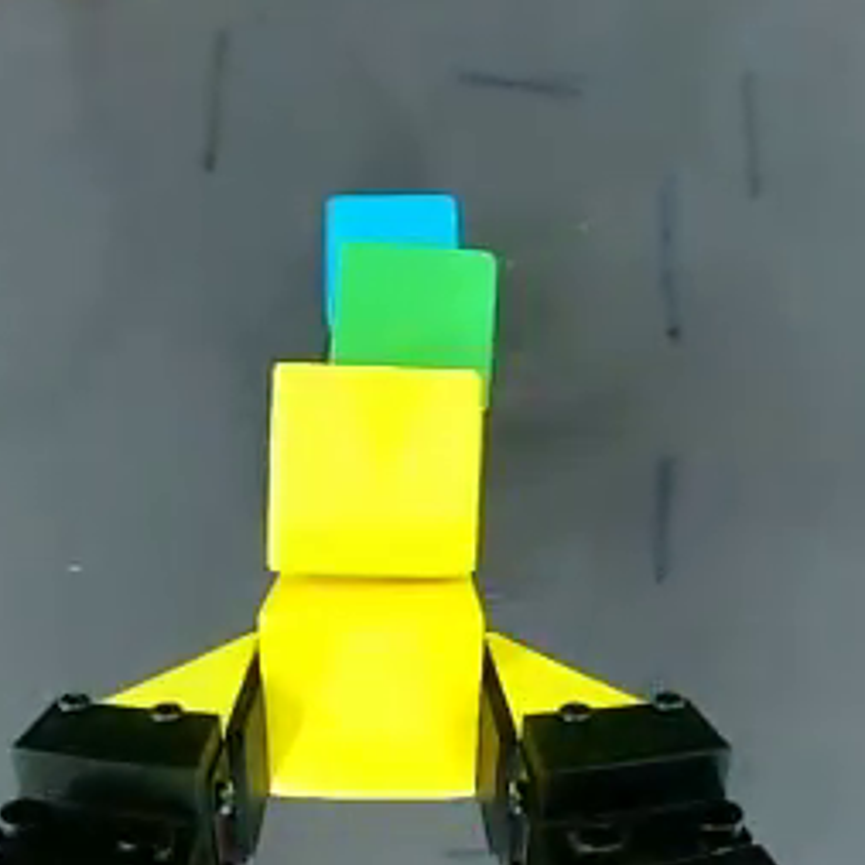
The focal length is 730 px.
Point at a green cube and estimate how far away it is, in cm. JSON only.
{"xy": [418, 305], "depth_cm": 13.1}
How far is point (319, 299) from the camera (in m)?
0.188
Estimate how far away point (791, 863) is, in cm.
19.8
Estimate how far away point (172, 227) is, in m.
0.186
